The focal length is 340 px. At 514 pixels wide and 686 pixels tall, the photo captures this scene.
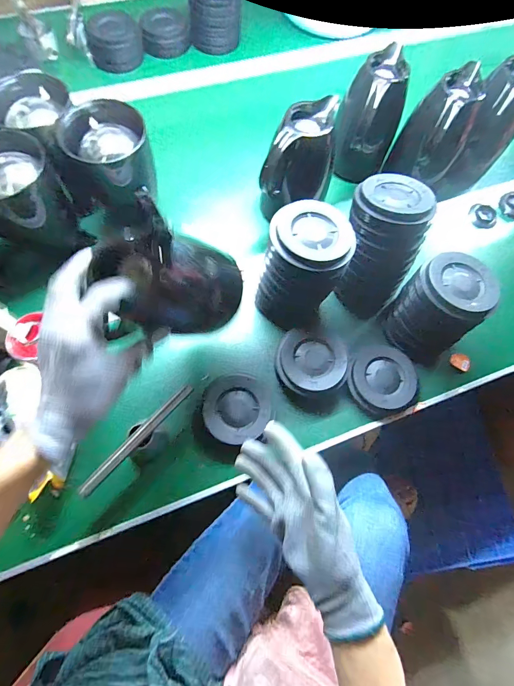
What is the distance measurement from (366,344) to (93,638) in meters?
0.584

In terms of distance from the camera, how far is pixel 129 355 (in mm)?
331

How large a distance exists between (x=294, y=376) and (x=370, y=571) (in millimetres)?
275

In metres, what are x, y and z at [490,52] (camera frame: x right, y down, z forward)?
(0.617, -0.770, 0.908)

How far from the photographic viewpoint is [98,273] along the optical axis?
331mm

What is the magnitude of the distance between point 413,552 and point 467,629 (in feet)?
1.782

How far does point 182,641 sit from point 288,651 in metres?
0.126

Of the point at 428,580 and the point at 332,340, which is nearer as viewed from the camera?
the point at 332,340

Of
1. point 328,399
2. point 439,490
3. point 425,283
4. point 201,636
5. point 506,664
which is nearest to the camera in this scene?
point 201,636

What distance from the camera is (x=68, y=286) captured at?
1.042 ft

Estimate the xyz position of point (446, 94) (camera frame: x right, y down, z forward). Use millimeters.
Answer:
(329, -430, 595)

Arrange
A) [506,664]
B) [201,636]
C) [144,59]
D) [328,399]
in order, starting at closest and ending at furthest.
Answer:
1. [201,636]
2. [328,399]
3. [144,59]
4. [506,664]

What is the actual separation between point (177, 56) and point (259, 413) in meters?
0.940

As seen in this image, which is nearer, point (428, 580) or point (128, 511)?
point (128, 511)

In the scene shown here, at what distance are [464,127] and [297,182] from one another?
1.020ft

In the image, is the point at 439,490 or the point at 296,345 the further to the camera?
the point at 439,490

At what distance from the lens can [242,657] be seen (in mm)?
459

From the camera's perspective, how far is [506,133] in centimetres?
67.5

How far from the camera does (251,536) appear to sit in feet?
1.443

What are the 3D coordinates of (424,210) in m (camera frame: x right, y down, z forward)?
(0.251, -0.199, 0.512)

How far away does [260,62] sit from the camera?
0.910 metres

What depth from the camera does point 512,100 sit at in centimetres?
61.3

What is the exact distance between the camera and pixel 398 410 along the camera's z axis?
576 millimetres
